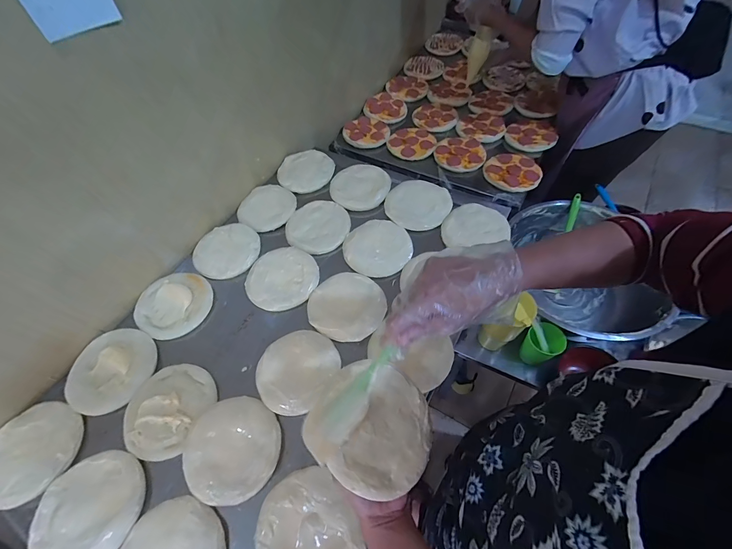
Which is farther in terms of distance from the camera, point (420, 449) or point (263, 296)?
point (263, 296)

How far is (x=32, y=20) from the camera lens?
0.411m

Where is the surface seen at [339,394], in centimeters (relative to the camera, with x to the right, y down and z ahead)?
(-3.0, 13.5, 36.6)

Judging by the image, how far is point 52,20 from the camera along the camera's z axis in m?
0.425

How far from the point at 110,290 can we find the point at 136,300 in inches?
2.23

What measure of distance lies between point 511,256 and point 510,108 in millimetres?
976

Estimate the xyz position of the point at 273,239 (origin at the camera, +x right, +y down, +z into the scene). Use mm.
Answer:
(-217, -82, 760)

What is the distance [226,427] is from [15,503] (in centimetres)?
33.0

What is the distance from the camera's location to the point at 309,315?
62.6 centimetres

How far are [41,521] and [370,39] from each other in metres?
1.482

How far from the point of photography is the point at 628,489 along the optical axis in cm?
18.2

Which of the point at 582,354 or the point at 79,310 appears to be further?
the point at 582,354

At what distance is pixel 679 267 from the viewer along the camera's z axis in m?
0.306

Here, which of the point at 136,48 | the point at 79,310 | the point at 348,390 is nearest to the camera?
the point at 348,390

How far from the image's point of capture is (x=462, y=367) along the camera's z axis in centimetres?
98.9

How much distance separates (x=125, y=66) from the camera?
509mm

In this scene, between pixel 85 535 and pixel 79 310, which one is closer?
pixel 85 535

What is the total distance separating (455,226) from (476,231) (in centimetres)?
4.5

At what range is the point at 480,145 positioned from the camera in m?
0.972

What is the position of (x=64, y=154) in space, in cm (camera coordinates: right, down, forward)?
(-45.2, -18.1, 48.6)

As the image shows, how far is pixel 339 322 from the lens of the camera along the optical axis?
1.991 ft

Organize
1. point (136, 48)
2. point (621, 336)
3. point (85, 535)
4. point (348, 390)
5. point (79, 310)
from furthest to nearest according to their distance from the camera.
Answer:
point (621, 336) > point (79, 310) > point (136, 48) > point (85, 535) > point (348, 390)

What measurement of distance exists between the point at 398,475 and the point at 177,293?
55.6cm
